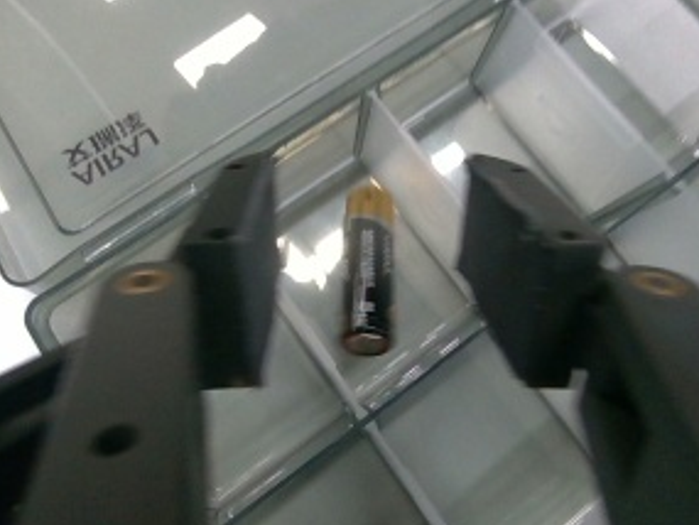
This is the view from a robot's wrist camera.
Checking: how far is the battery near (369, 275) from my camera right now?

14.7 cm

